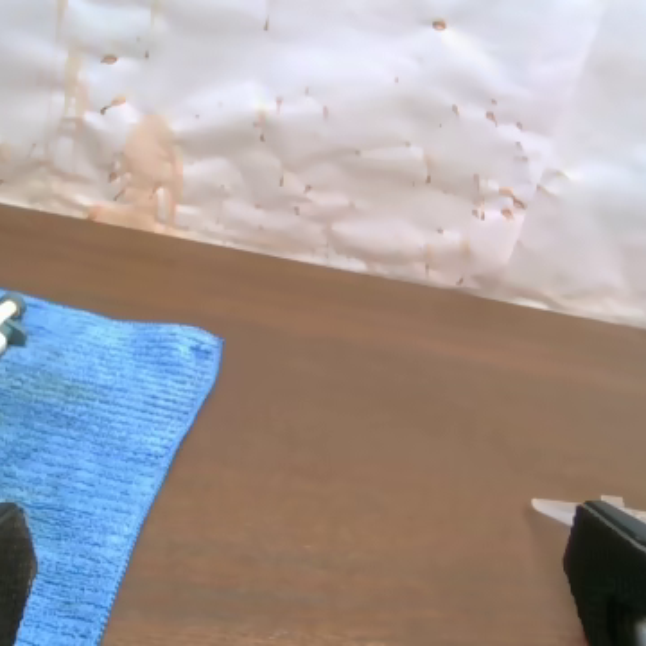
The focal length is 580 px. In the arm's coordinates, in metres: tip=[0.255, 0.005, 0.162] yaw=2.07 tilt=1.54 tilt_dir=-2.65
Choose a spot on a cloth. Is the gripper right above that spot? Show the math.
Cloth: pixel (83, 431)
Spot straight below the gripper: below the picture
Error right in the picture ≈ -0.097 m
Error up in the picture ≈ 0.193 m
Picture right, in the arm's axes = (cos(yaw), sin(yaw)) = (cos(2.07), sin(2.07)) = (-0.479, 0.878)
Picture up, in the arm's axes = (-sin(yaw), cos(yaw)) = (-0.878, -0.479)
Move = error right · picture right + error up · picture up = -0.097 · (-0.479, 0.878) + 0.193 · (-0.878, -0.479) = (-0.123, -0.178) m
New position = tip + move = (0.255, 0.005) + (-0.123, -0.178) = (0.132, -0.173) m
Distance to move = √((-0.123)² + (-0.178)²) = 0.216 m
Lined up (within 0.02 m)? 0.216 ≥ 0.02, so no
